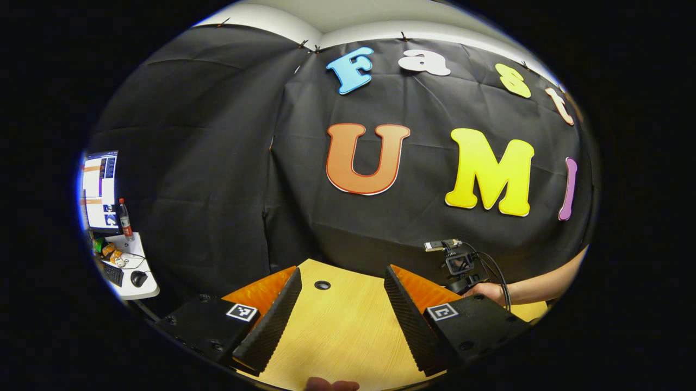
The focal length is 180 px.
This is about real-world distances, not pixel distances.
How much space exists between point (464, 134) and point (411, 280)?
23.36 inches

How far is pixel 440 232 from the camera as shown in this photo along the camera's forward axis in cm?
52.0

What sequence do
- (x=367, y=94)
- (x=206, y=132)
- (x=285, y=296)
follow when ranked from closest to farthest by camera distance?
(x=285, y=296), (x=206, y=132), (x=367, y=94)

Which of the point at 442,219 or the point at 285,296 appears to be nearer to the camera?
the point at 285,296

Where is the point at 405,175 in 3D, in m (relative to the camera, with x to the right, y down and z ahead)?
(0.201, -0.096, 0.561)

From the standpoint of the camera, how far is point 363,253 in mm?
636

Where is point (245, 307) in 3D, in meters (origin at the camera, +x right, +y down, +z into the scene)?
(-0.054, 0.066, 0.065)

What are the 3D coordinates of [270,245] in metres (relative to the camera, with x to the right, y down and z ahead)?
(-0.355, 0.237, 0.733)

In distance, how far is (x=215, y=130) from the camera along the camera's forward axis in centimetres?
43.7

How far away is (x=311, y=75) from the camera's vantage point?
638 mm

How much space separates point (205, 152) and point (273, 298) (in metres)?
0.617

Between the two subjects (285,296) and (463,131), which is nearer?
(285,296)

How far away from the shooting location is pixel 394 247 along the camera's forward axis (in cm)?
58.3

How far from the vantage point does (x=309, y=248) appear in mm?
741

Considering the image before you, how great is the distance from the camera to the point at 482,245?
45.2cm

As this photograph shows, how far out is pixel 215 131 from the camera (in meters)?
0.441

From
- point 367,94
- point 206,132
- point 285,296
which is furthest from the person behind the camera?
point 367,94

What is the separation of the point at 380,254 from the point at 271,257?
0.514 m

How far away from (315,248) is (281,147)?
0.513m

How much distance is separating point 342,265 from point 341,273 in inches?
2.87

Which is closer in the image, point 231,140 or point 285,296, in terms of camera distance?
point 285,296

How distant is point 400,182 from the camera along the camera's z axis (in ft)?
1.866

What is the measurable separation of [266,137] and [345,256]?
0.644m
